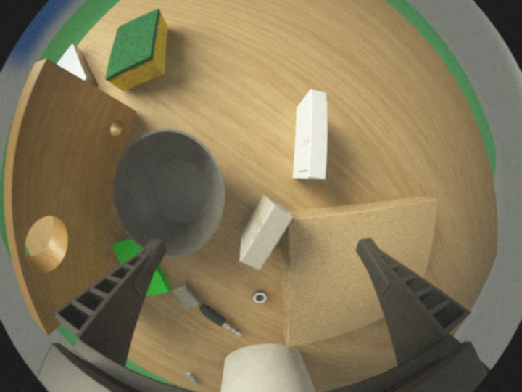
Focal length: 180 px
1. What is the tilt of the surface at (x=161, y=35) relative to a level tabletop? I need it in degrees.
89 degrees
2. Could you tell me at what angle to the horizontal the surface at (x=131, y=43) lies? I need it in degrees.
0 degrees
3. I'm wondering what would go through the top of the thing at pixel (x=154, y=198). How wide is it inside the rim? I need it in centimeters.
9 centimeters
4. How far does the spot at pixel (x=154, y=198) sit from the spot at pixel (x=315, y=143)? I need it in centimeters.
15 centimeters
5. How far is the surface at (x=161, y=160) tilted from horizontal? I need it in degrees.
48 degrees
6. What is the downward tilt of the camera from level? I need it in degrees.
83 degrees
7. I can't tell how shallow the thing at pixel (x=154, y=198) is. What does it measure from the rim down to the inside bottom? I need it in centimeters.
3 centimeters
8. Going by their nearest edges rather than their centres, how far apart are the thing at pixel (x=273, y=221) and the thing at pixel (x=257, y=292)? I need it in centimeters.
6 centimeters
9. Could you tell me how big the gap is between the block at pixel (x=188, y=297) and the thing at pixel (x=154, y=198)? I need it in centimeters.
5 centimeters
